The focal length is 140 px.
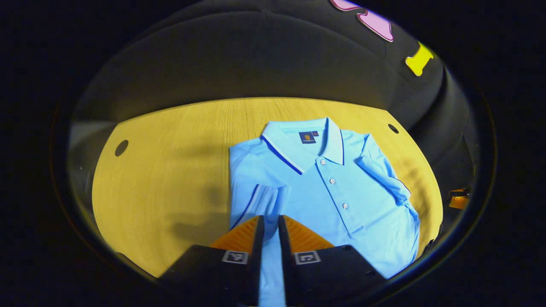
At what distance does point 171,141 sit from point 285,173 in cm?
21.8

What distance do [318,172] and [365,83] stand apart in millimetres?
325

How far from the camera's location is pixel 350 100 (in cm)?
33.9

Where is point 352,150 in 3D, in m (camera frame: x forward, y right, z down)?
(0.239, 0.161, -0.016)

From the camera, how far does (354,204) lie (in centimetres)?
17.1

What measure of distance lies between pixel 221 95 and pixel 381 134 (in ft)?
1.497

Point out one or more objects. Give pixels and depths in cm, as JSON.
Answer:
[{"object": "collar", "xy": [298, 145], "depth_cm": 22.5}, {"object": "yellow wood-grain table", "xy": [170, 170], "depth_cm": 17.3}]

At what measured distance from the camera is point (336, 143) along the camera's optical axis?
0.239m

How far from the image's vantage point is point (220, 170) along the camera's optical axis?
18.7cm

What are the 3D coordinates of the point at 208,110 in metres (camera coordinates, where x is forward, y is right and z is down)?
(0.263, -0.140, -0.119)

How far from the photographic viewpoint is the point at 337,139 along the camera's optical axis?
24.5cm

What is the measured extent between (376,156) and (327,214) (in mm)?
189

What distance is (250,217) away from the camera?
0.489 feet

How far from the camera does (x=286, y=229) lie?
107mm

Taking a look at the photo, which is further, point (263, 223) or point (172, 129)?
point (172, 129)

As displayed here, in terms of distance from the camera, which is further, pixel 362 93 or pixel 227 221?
pixel 362 93

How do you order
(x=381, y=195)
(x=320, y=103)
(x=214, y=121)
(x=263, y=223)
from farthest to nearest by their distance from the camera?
(x=320, y=103) → (x=214, y=121) → (x=381, y=195) → (x=263, y=223)

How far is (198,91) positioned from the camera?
24.4 cm
